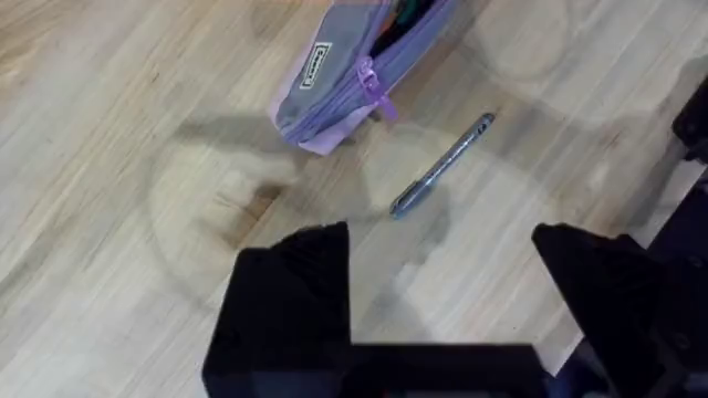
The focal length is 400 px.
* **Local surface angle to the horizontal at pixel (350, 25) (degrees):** 60°
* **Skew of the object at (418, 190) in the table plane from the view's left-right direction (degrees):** 43°
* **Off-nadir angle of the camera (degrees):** 11°
